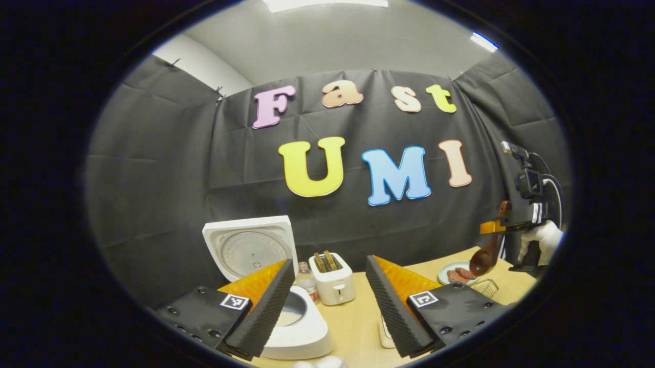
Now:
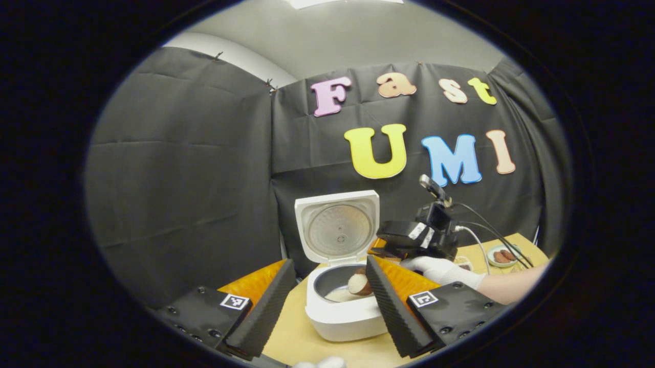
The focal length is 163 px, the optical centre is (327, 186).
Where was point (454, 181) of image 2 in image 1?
[398, 197]
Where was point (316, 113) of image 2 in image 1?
[254, 125]
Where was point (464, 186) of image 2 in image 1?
[410, 202]
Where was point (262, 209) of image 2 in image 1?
[198, 226]
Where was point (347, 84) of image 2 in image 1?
[290, 93]
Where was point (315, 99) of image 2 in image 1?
[256, 110]
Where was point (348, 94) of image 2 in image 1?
[289, 105]
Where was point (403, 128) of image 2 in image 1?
[342, 141]
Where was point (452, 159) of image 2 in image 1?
[396, 173]
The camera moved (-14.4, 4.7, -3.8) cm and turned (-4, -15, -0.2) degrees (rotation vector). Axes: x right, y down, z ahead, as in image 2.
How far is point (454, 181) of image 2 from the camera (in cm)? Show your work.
Same point in image 1: (398, 197)
Lens distortion: too large to triangulate
Estimated depth ≈ 71.6 cm
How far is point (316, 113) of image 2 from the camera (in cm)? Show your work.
Same point in image 1: (254, 125)
Lens distortion: too large to triangulate
Estimated depth ≈ 100.5 cm
